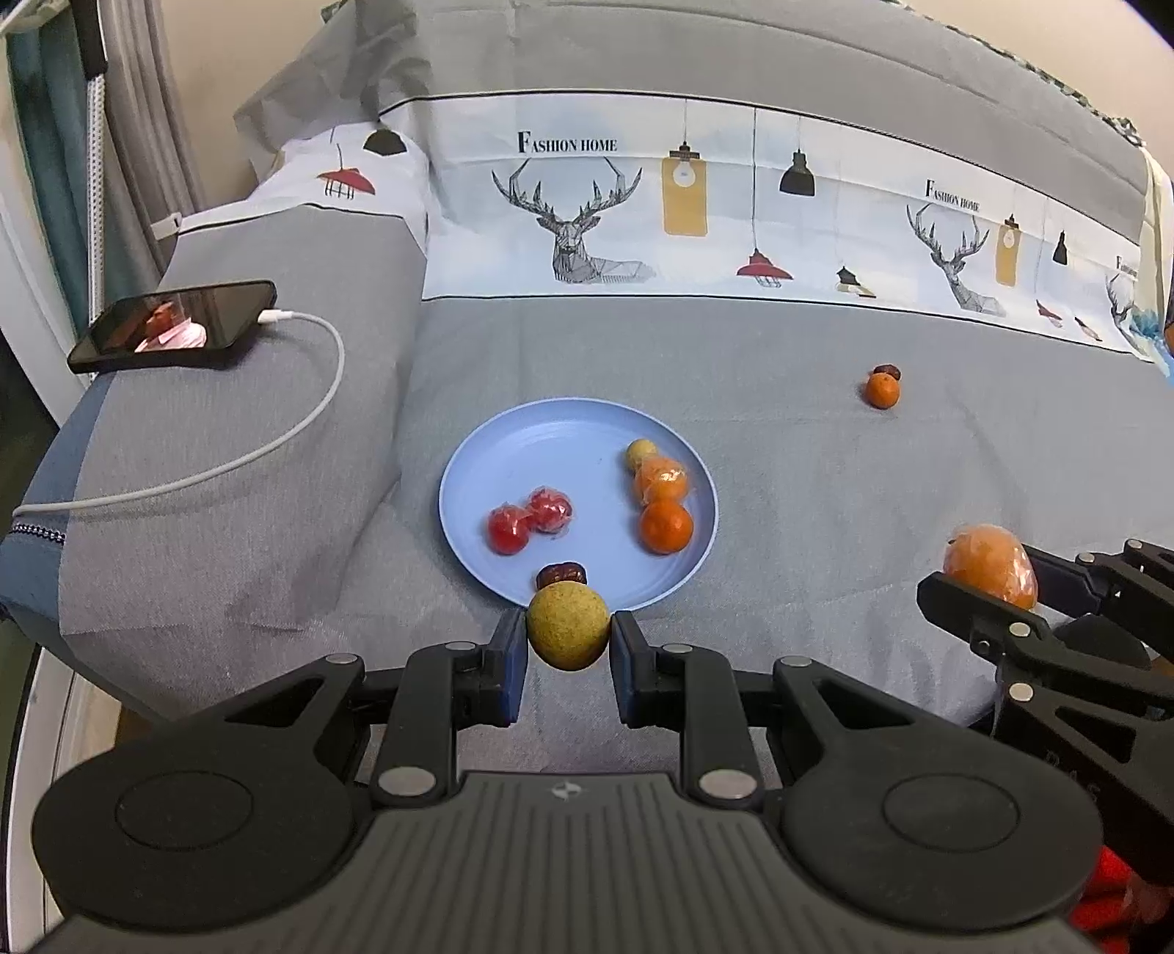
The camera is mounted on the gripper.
depth reading for the small yellow fruit at (642, 448) ... 0.422 metres.
object width the orange fruit at (666, 525) ... 0.038 metres.
the small yellow-green speckled round fruit at (569, 617) width across ... 0.021 metres.
front-most of the orange fruit at (666, 525), the small yellow-green speckled round fruit at (569, 617) ... The small yellow-green speckled round fruit.
